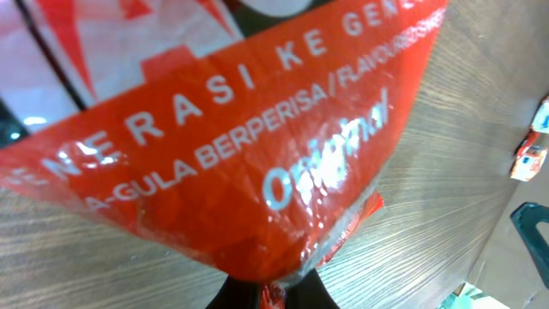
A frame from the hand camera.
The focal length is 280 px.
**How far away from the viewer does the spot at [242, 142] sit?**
About 7.5 centimeters.

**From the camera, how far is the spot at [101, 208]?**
About 7.5 centimeters.

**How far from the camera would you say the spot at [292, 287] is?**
About 6.5 centimeters.

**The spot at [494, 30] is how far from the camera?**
About 22.2 centimeters.

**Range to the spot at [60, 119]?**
About 6.6 centimeters.

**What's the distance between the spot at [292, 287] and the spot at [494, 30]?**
About 26.8 centimeters.

